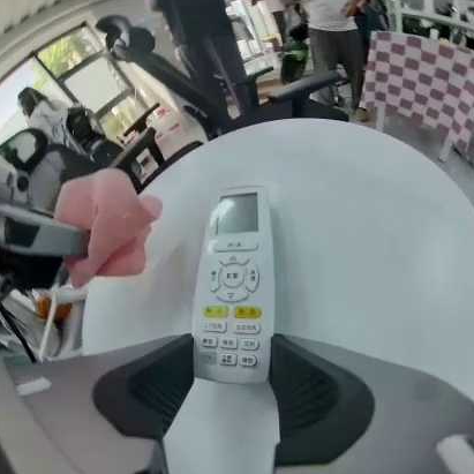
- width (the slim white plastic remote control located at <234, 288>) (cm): 4.9
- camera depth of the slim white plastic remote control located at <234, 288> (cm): 10.5
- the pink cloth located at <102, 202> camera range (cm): 12.3
